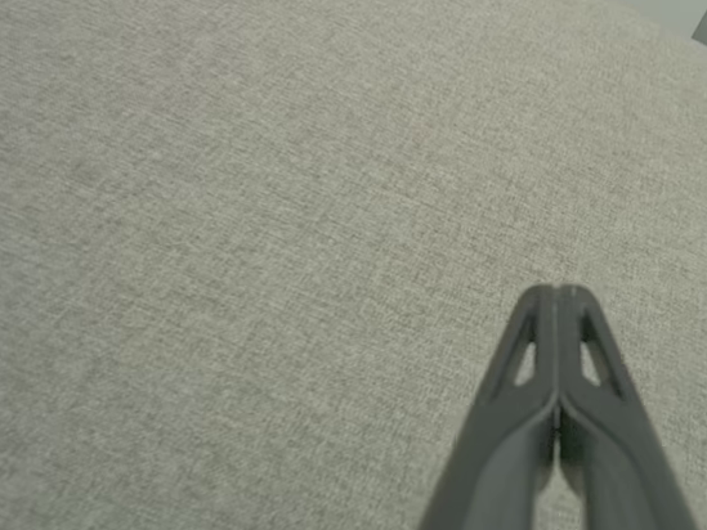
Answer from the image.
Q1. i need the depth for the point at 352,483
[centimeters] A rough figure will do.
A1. 16

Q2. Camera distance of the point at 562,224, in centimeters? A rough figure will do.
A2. 22

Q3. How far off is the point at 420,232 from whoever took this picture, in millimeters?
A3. 204

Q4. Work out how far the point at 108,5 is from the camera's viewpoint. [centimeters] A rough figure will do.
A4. 26

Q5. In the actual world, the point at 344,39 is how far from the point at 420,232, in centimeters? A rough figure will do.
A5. 11

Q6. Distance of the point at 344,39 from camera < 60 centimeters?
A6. yes

